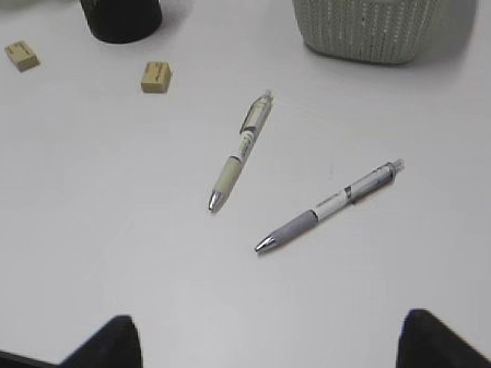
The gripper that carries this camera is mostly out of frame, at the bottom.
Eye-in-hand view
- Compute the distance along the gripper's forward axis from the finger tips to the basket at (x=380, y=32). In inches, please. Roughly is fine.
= 16
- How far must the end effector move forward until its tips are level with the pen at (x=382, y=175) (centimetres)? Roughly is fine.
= 30
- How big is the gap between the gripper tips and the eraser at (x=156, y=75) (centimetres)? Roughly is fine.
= 43
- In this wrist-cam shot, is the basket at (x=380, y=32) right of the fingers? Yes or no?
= yes
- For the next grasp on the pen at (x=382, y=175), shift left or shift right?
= right
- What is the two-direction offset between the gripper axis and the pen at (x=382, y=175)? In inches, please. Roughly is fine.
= right 4; down 2
